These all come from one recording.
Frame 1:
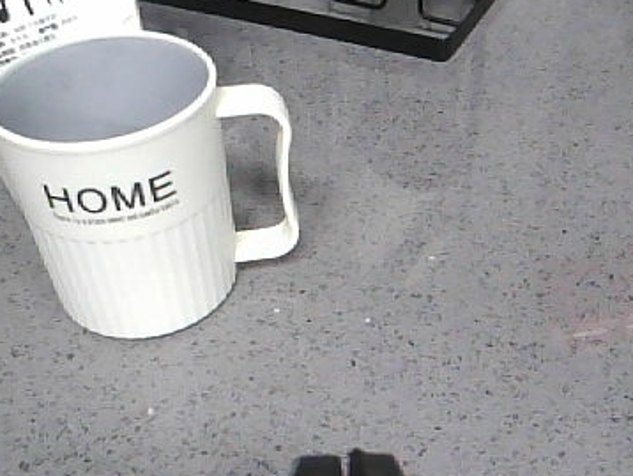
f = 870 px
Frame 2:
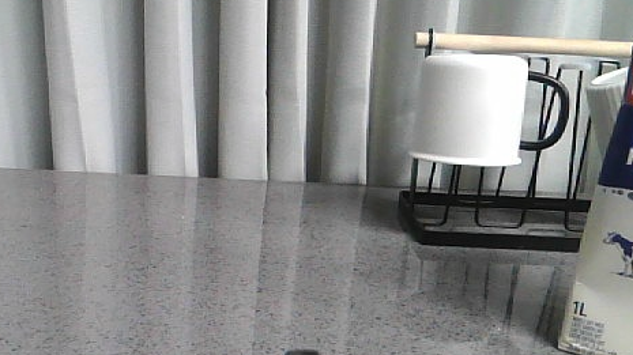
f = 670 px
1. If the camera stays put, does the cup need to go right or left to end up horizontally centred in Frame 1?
right
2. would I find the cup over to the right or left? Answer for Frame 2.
right
